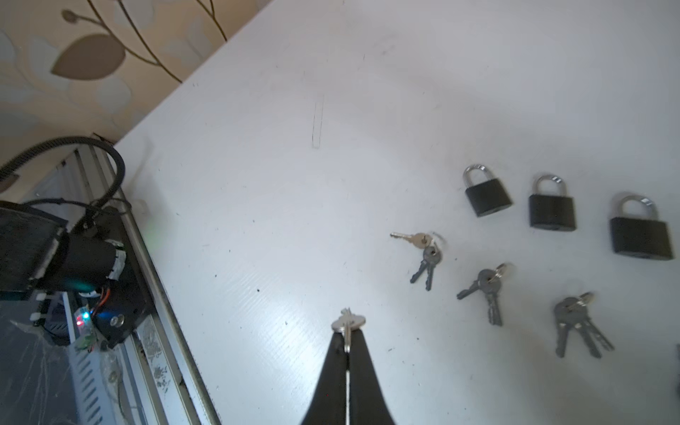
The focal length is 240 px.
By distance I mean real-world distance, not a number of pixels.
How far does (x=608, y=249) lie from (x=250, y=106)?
46.4 cm

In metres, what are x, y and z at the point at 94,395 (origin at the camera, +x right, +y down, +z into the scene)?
(-0.284, 0.197, 0.266)

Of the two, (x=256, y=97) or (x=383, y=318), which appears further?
(x=256, y=97)

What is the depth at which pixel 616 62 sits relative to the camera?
10.22 inches

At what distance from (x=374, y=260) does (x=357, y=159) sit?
119 mm

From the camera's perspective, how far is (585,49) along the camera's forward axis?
10.81 inches

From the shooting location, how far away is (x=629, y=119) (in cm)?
23.4

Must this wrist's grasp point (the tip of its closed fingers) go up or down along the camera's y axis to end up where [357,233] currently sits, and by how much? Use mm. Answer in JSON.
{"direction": "up", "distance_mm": 23}

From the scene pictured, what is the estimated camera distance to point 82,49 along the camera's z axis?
1.338ft

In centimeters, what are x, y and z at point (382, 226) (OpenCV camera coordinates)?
(3.7, 2.1, 25.9)

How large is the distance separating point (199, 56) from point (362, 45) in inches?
15.33

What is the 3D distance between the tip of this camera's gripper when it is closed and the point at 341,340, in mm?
13

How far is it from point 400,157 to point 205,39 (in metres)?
0.52

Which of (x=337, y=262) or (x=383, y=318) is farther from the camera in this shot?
(x=337, y=262)

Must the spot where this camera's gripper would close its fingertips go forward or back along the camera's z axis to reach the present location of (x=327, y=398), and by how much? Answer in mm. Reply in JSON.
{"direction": "back", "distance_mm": 33}

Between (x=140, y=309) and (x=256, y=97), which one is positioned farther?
(x=256, y=97)

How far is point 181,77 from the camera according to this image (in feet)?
1.71

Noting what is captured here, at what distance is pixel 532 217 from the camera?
0.720ft

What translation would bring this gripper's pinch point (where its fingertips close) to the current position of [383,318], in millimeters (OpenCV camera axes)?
(34, 49, 131)

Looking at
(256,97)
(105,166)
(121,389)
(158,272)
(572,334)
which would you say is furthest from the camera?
(105,166)

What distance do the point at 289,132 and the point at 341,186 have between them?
0.12 m

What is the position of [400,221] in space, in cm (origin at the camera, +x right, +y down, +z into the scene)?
(5.6, 1.5, 25.5)

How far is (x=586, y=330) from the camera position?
0.609ft

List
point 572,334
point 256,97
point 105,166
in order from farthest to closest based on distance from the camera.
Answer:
point 105,166
point 256,97
point 572,334

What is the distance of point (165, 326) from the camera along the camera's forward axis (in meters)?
0.28

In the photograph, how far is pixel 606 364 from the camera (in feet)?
0.58

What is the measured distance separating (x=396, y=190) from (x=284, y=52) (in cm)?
32.6
